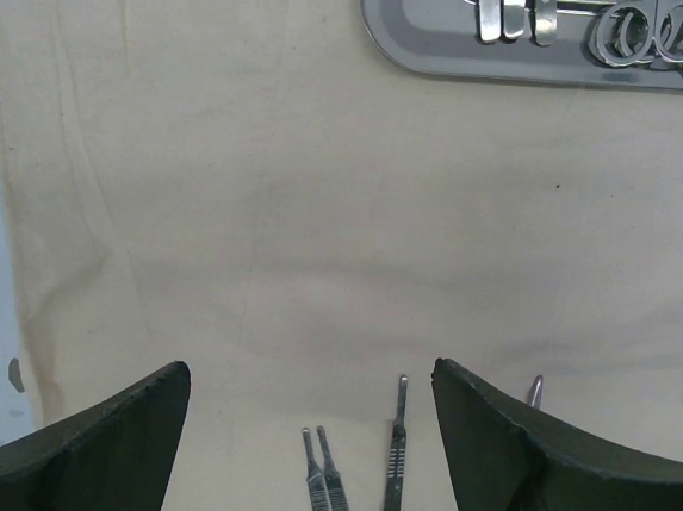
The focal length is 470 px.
[request] L/R offset to the tray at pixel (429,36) from the tips in centimeters? Answer in a sentence.
[reply] I'd say 5.4 cm to the right.
[request] The gripper needs to line up with the scissors at pixel (670,36); what side-to-side move does that take in centimeters? Tell me briefly.
[reply] 17.6 cm to the right or so.
[request] what sideways move puts the gripper in line with the cloth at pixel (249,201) in centimeters? Tell me briefly.
[reply] 3.7 cm to the left, approximately.
[request] In the direction the fingers point, how far is the scissors at pixel (670,36) ahead of the jaws in centimeters? Answer in a sentence.
[reply] The scissors at pixel (670,36) are 16.6 cm ahead.
